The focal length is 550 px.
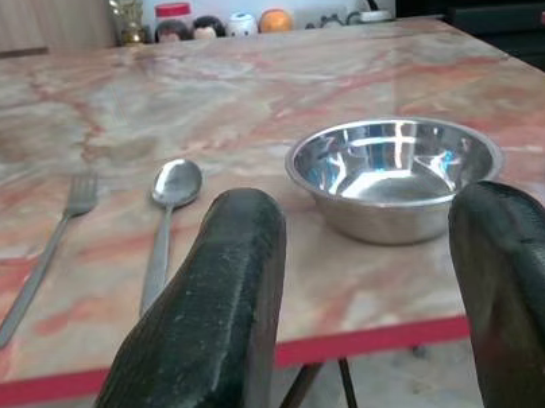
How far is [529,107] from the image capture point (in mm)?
561

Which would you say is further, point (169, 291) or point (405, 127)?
point (405, 127)

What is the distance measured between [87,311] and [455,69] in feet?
1.90

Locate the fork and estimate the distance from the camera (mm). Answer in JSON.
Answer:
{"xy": [46, 253], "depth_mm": 402}

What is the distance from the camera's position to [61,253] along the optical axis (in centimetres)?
40.4

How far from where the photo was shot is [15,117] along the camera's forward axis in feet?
2.35

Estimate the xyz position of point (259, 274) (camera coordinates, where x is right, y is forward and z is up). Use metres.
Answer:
(-0.001, 0.072, -0.009)

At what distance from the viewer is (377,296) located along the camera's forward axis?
31.6 centimetres

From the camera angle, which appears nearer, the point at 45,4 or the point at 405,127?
the point at 405,127

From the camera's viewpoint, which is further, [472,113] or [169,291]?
[472,113]

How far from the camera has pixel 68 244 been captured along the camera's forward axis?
41.4 centimetres

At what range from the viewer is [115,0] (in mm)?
1544

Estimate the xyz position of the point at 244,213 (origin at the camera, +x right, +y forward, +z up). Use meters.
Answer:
(-0.004, 0.083, -0.001)

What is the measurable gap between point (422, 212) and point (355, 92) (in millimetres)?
375

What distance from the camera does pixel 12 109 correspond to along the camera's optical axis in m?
0.75

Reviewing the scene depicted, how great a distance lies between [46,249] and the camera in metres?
0.41

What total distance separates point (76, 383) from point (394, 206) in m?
0.20

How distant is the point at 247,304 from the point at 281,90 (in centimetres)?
65.4
